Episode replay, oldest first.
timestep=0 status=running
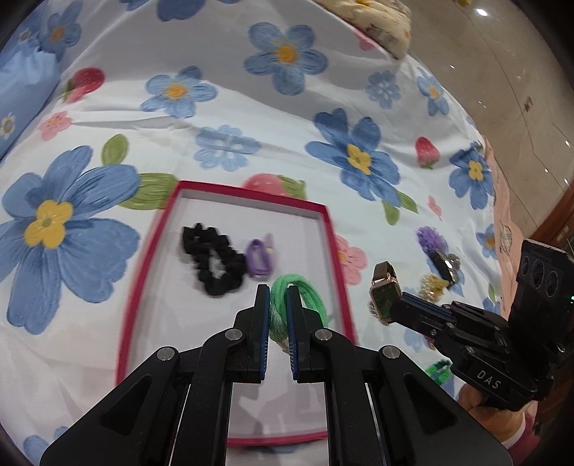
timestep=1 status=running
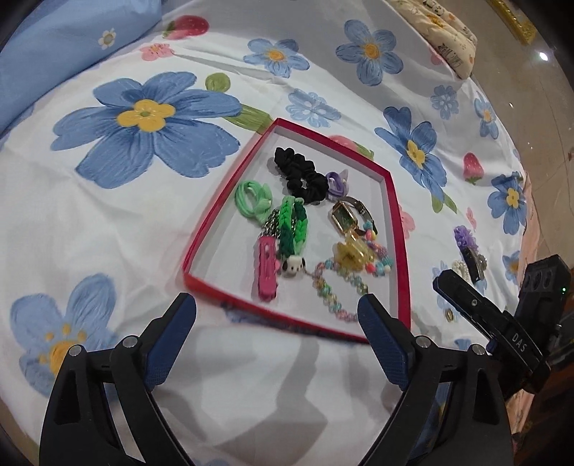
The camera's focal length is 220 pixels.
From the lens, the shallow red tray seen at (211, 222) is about 18.5 centimetres away.
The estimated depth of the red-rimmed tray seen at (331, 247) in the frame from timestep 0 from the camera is 27.5 centimetres.
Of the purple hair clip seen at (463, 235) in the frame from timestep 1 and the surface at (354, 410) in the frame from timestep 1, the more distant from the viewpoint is the purple hair clip seen at (463, 235) in the frame from timestep 1.
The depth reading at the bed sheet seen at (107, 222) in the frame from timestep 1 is 14.9 centimetres.
